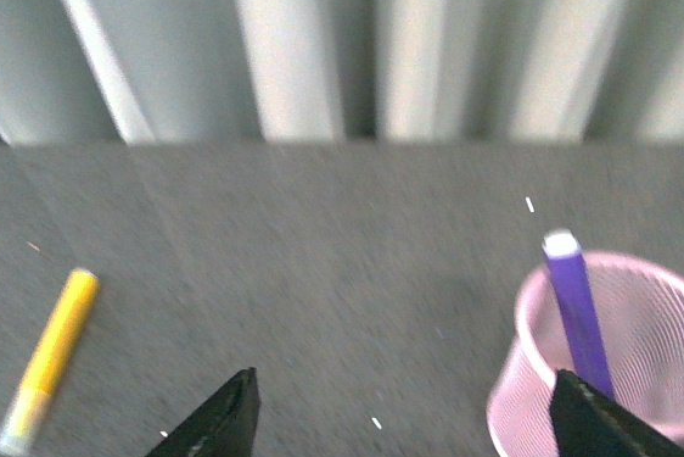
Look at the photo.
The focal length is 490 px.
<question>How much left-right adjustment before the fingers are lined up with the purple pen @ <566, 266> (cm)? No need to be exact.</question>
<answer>Relative to the jaws, the side-to-side position of the purple pen @ <566, 266> is 8 cm to the right.</answer>
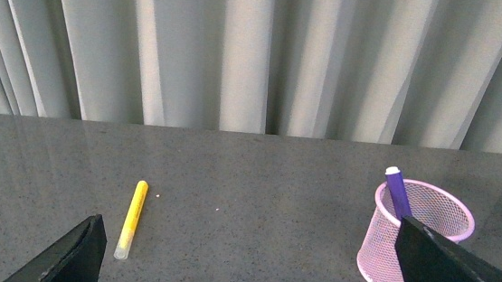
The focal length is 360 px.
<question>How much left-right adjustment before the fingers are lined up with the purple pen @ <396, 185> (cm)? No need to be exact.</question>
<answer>Relative to the jaws, the side-to-side position of the purple pen @ <396, 185> is 18 cm to the right.</answer>
